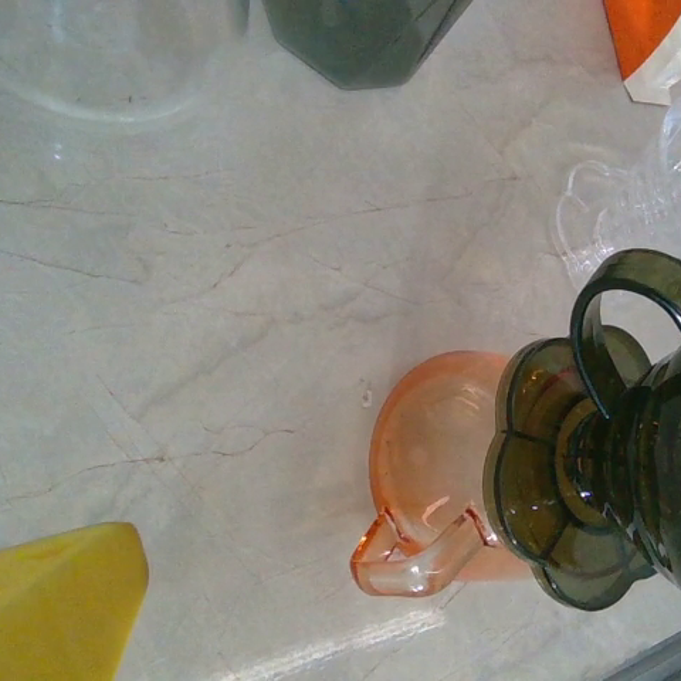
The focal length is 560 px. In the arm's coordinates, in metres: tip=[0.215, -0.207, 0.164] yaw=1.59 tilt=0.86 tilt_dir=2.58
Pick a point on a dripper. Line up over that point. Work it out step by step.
Dripper: pixel (668, 439)
Going straight down, the gripper lands at: (215, 510)
Error right in the picture ≈ 0.063 m
Error up in the picture ≈ 0.020 m
Picture right, in the arm's axes = (cos(yaw), sin(yaw)) = (cos(1.59), sin(1.59)) = (-0.019, 1.000)
Picture up, in the arm's axes = (-sin(yaw), cos(yaw)) = (-1.000, -0.019)
Move = error right × picture right + error up × picture up = 0.063 × (-0.019, 1.000) + 0.020 × (-1.000, -0.019) = (-0.021, 0.063) m
New position = tip + move = (0.215, -0.207) + (-0.021, 0.063) = (0.194, -0.144) m
Distance to move = √((-0.021)² + 0.063²) = 0.066 m
Lined up before the move (within 0.02 m)? 0.066 ≥ 0.02, so no
